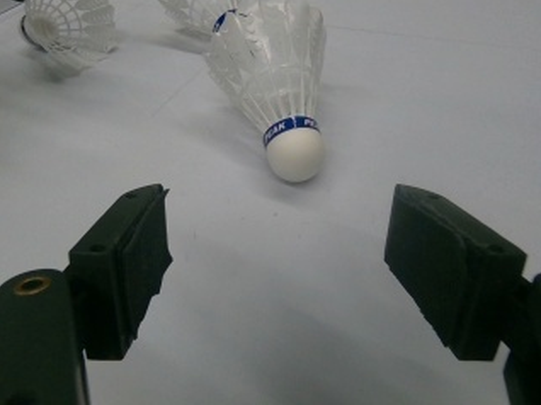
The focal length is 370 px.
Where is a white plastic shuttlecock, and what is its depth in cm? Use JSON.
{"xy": [264, 57], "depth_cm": 16.3}
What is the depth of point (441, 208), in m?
0.082
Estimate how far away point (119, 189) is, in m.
0.179
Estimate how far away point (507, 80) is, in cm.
20.6
